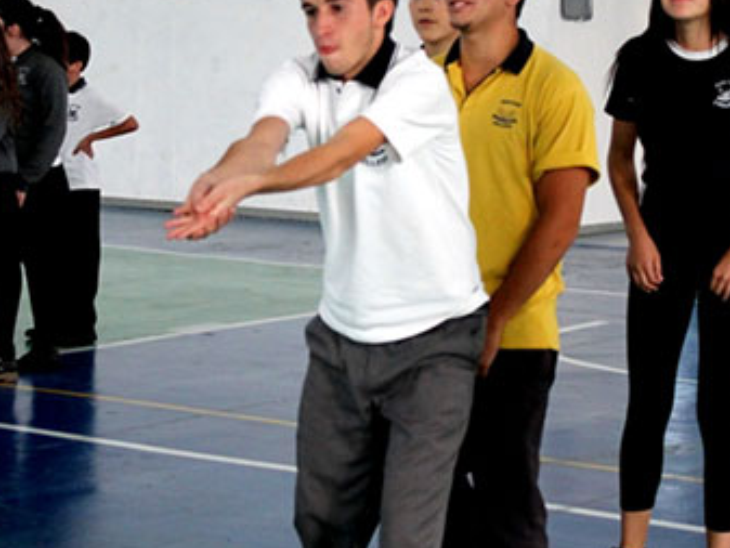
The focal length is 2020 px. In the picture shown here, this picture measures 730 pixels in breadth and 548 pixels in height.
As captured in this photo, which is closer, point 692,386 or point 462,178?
point 462,178

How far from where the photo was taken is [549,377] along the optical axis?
5699mm

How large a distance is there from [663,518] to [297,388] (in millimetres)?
3233

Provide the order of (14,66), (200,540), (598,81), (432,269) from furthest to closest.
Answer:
(598,81) → (14,66) → (200,540) → (432,269)

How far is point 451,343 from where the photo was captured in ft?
16.8

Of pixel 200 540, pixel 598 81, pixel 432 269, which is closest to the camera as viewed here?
pixel 432 269

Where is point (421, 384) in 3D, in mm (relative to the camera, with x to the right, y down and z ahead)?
(141, 277, 5090)

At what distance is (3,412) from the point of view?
1000cm

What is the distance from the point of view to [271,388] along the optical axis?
10.9 m

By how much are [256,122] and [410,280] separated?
56 centimetres

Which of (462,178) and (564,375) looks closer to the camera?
(462,178)

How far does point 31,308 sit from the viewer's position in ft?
41.6

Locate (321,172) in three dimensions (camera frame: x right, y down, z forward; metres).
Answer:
(-0.10, -0.23, 4.61)

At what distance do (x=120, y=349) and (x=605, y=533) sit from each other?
4.93 metres

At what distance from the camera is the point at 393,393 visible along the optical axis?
513cm

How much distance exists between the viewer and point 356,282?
509 centimetres

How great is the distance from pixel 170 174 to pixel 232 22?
1.80 m

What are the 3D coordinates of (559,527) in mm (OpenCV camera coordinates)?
(755, 981, 7881)

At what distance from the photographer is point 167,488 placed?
27.6 ft

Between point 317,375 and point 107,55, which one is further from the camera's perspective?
point 107,55

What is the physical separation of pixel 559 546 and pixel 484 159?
7.66ft

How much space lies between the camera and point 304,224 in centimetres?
2060

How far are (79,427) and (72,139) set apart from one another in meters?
2.91
